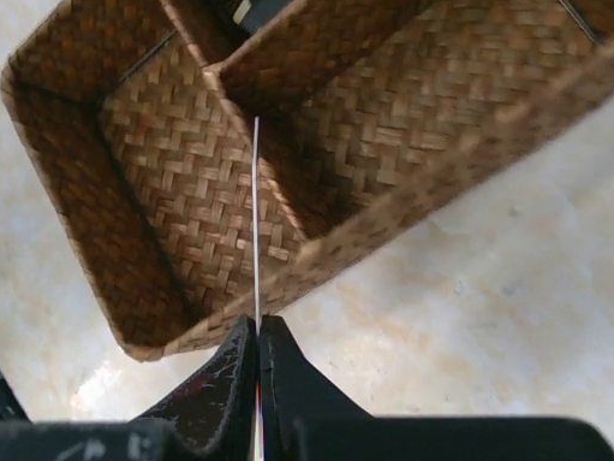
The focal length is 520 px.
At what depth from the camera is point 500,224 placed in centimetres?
26.3

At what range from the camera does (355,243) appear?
239 mm

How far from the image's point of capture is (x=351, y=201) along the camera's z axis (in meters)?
0.288

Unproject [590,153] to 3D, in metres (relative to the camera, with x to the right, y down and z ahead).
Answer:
(0.132, -0.036, 0.252)

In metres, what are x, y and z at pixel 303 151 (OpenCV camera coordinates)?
(-0.003, -0.045, 0.299)

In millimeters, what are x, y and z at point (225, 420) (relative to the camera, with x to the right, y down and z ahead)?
(-12, 28, 74)

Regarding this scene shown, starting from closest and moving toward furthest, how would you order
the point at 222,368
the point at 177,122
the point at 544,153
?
the point at 222,368, the point at 544,153, the point at 177,122

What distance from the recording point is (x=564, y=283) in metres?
0.252

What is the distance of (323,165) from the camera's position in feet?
0.966

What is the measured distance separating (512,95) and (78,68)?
0.811 feet

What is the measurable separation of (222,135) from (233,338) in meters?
0.219

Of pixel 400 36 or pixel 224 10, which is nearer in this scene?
pixel 400 36

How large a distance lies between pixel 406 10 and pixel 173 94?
0.151 meters

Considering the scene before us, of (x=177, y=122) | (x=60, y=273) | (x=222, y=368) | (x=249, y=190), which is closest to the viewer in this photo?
(x=222, y=368)

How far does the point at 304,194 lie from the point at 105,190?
0.135 meters

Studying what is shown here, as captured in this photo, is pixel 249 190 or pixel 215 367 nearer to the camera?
pixel 215 367

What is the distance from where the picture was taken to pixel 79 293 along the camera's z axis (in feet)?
1.158

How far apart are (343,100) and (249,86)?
2.36 inches

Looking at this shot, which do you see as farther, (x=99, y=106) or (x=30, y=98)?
(x=99, y=106)

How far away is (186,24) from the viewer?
0.248 m

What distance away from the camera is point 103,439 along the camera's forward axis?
0.032 metres

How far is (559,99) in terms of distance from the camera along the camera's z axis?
0.200 m

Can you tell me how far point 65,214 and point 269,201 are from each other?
0.367 feet
